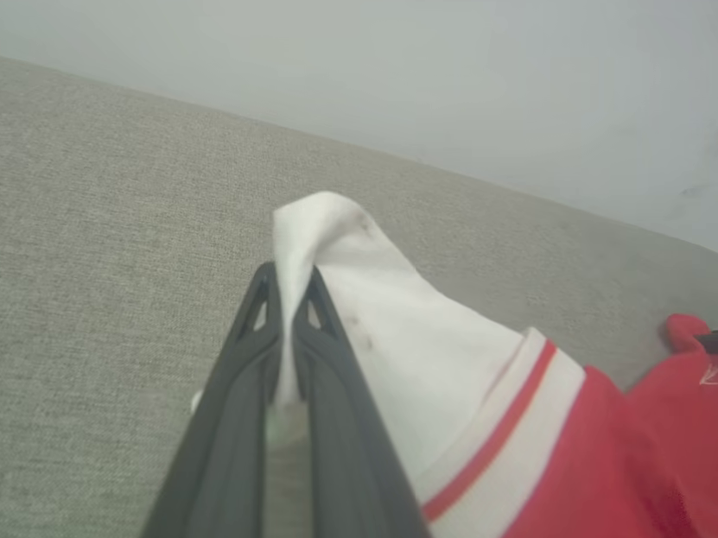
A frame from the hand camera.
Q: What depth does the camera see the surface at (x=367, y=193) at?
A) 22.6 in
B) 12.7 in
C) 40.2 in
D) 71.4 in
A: B
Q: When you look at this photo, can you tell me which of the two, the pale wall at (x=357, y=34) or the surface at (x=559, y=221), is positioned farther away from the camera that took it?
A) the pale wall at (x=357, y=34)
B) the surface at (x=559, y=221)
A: A
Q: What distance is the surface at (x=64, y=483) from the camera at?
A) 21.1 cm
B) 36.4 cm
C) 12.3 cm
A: C
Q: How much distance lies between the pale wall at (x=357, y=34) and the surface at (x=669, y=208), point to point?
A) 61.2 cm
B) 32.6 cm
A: A
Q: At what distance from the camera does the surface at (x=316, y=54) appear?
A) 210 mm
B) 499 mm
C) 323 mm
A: B
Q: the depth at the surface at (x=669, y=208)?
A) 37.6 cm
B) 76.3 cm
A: B
